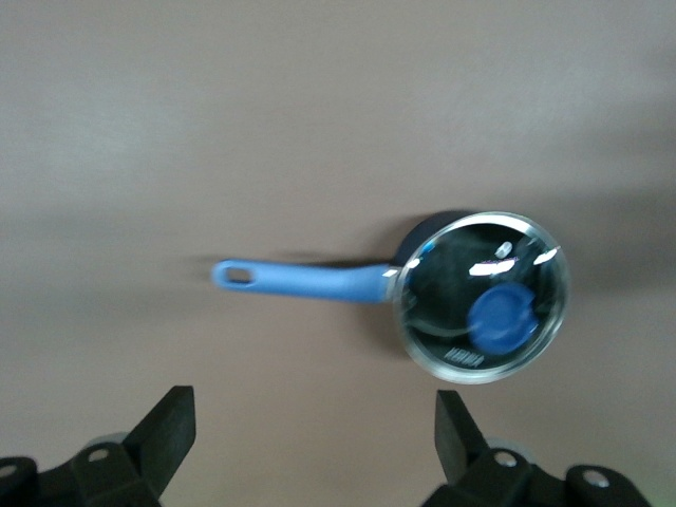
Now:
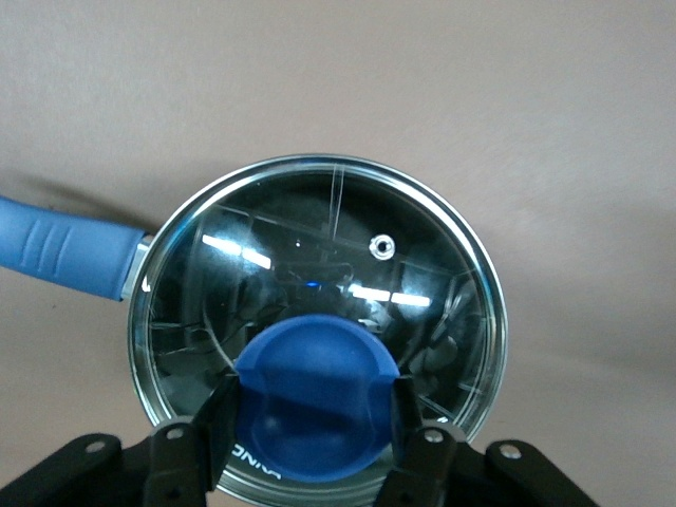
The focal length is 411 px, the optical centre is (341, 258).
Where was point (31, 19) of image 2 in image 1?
[264, 169]
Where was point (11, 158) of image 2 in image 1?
[268, 246]
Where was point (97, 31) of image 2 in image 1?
[299, 163]
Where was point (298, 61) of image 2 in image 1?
[411, 147]
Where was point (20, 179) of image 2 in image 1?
[275, 255]
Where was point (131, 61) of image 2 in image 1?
[321, 174]
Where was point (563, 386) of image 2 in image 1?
[603, 284]
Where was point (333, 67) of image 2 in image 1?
[431, 144]
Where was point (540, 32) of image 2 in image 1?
[542, 89]
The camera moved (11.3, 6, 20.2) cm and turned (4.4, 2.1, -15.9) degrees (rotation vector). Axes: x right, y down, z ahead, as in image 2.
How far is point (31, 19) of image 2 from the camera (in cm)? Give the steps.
Match in image 1: (264, 169)
Lens distortion: small
Corrected for the turn = (264, 169) rotated by (-4.4, -2.1, 15.9) degrees = (273, 181)
Parallax in x = 273 - 31 = 242 px
Pixels from centre = 273 - 341 = -68 px
Depth = (focal length * move right - pixels from centre * move ahead) / parallax = (411 * 11.3 - (-68) * 20.2) / 242 = (4644.3 - (-1373.6)) / 242 = 6017.9 / 242 = 24.9 cm
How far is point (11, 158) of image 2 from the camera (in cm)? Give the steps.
Match in image 1: (268, 246)
Lens distortion: small
Corrected for the turn = (268, 246) rotated by (-4.4, -2.1, 15.9) degrees = (254, 255)
Parallax in x = 254 - 11 = 243 px
Pixels from centre = 254 - 341 = -87 px
Depth = (focal length * move right - pixels from centre * move ahead) / parallax = (411 * 11.3 - (-87) * 20.2) / 243 = (4644.3 - (-1757.4)) / 243 = 6401.7 / 243 = 26.3 cm
